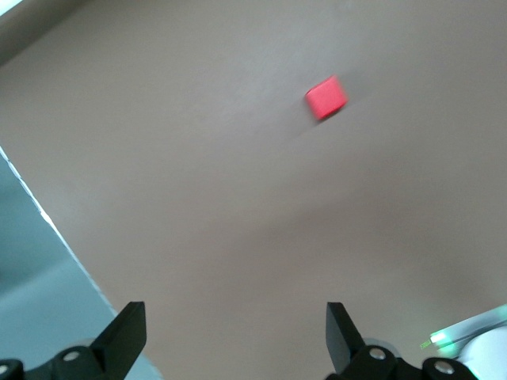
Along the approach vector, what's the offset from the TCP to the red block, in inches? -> 14.0
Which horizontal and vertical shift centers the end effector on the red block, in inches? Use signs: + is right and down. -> (5.0, -7.4)
